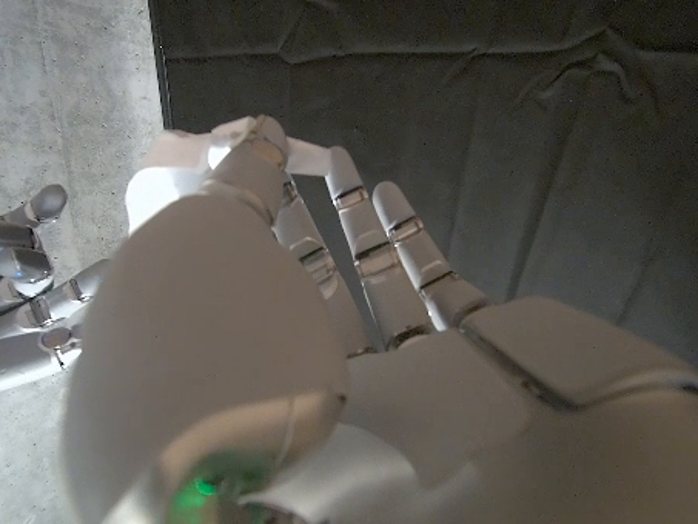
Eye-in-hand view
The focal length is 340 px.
**Question:** Of the two, the spot at pixel x=345, y=94 and the spot at pixel x=529, y=111, which is closest to the camera?
**Answer:** spot at pixel x=529, y=111

**Question:** What's the z-distance of the spot at pixel x=495, y=48 from the camera (centimetres)? Leave out the unit.
**Answer:** 42.0

**Question:** How far is the spot at pixel x=495, y=48 away from the spot at pixel x=529, y=111 (centimetres)? Leave out the unit.
**Answer:** 7.7

**Question:** Tell me how far into the scene the spot at pixel x=338, y=225 sits, measured from the camera. (Unit: centimetres) Leave out the unit.
**Answer:** 58.1

